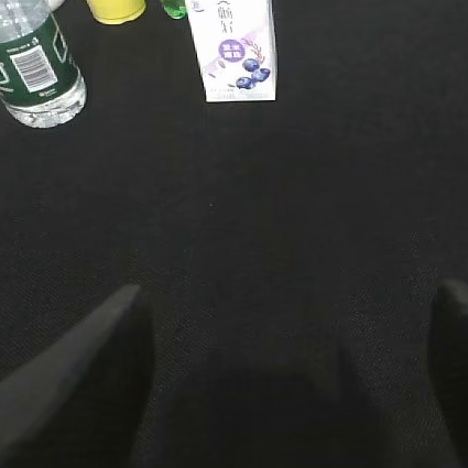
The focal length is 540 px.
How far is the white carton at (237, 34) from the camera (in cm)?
35.1
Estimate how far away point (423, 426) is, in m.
0.25
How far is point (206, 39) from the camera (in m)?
0.36
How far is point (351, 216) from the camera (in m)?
0.32
